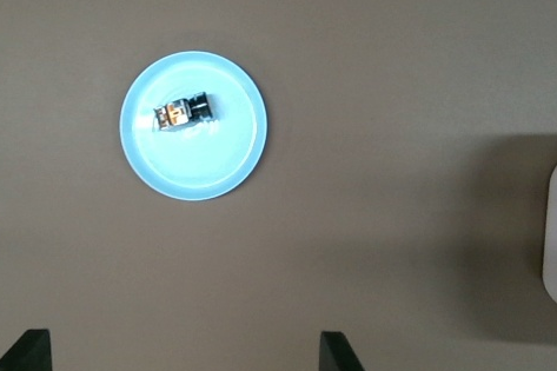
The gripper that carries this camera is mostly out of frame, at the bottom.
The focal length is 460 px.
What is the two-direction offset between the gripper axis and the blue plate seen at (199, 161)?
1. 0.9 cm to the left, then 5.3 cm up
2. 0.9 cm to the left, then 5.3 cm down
1.
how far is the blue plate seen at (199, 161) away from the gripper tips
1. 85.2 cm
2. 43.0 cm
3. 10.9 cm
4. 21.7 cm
2.
